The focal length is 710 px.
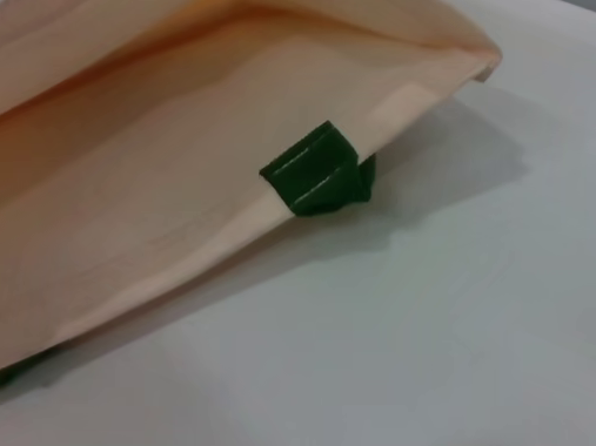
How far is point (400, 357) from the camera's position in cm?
25.2

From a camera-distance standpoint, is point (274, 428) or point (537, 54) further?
point (537, 54)

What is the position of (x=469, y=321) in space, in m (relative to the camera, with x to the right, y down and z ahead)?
(0.062, 0.036, 0.258)

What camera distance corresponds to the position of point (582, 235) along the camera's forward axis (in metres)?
0.276

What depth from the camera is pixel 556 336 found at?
248mm

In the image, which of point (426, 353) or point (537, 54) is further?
point (537, 54)

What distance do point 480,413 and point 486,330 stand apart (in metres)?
0.033

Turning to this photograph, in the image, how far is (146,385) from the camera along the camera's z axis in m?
0.264

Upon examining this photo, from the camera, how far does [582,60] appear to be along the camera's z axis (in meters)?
0.351

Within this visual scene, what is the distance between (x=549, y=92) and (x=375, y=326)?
0.154m

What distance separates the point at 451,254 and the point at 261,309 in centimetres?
7.8

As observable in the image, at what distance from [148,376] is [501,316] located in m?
0.132

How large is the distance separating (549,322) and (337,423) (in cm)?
8.3

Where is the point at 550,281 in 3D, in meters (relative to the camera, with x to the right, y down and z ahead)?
(0.093, 0.022, 0.264)

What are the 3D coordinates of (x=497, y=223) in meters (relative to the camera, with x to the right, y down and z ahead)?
(0.081, 0.000, 0.287)

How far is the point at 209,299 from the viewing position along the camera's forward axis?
287 millimetres

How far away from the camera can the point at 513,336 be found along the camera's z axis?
250mm

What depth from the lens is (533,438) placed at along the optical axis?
223 mm

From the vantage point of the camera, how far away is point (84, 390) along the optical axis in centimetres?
26.7

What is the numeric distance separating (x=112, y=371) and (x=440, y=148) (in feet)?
0.562
